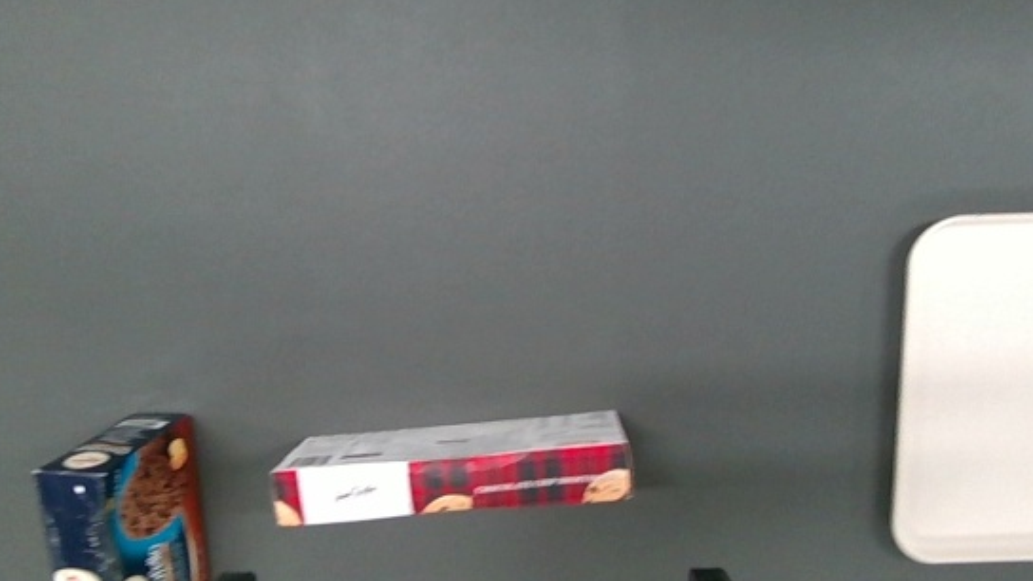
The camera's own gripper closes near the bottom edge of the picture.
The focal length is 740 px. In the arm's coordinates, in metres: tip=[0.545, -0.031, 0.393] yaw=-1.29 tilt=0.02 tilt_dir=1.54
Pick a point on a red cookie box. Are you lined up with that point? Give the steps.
Red cookie box: pixel (561, 458)
Spot straight below the gripper: (513, 323)
Error right in the image ≈ 0.032 m
Error up in the image ≈ -0.077 m
Image right, in the arm's axes = (cos(yaw), sin(yaw)) = (cos(-1.29), sin(-1.29)) = (0.277, -0.961)
Image up, in the arm's axes = (-sin(yaw), cos(yaw)) = (0.961, 0.277)
Move = error right × image right + error up × image up = 0.032 × (0.277, -0.961) + (-0.077) × (0.961, 0.277) = (-0.065, -0.052) m
New position = tip + move = (0.545, -0.031) + (-0.065, -0.052) = (0.480, -0.083) m
Distance to move = √((-0.065)² + (-0.052)²) = 0.083 m
Lined up (within 0.02 m)? 0.083 ≥ 0.02, so no
